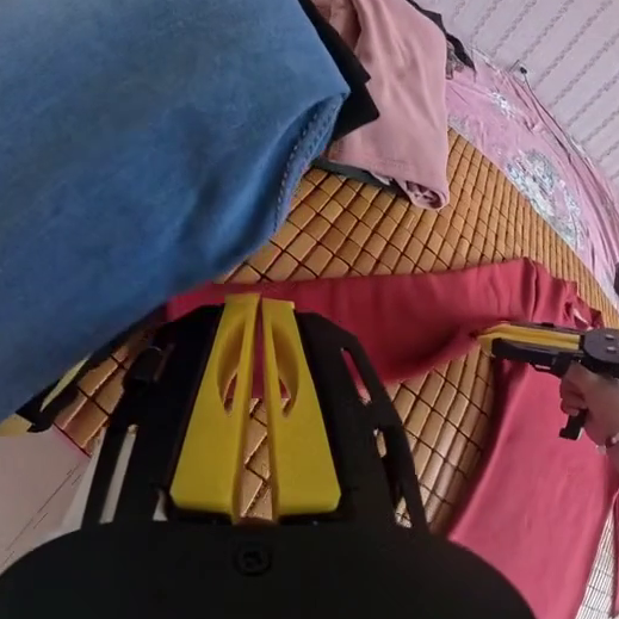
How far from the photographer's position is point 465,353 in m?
0.407

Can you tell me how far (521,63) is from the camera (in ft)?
3.977

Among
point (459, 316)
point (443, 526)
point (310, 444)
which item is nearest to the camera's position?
point (310, 444)

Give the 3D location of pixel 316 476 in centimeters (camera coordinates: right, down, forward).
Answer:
(0.2, 3.6, 6.7)

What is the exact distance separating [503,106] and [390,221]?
0.966 meters

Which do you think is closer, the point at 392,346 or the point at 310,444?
the point at 310,444

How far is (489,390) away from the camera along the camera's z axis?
0.417m

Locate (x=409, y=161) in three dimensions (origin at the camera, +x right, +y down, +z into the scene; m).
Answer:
(0.127, -0.179, 0.385)

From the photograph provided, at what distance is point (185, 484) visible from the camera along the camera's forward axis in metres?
0.061

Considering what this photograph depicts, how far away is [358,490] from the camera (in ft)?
0.213

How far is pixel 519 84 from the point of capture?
1.229m

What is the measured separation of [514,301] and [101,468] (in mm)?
580

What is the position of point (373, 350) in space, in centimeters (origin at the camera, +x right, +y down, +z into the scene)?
(6.9, 4.3, 35.5)

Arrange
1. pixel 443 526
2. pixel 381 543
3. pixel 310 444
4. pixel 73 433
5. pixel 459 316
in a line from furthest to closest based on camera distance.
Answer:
pixel 459 316
pixel 443 526
pixel 73 433
pixel 310 444
pixel 381 543

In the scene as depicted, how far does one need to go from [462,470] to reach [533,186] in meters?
0.782

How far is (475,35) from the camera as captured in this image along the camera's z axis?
1.153 meters

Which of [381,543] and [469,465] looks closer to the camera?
[381,543]

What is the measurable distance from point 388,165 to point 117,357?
35.2cm

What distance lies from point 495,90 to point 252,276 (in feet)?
4.166

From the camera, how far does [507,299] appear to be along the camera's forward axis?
0.488 metres

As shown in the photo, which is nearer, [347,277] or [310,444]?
[310,444]

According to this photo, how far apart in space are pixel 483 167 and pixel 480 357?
453mm

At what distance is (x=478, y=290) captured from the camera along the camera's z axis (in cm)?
46.0
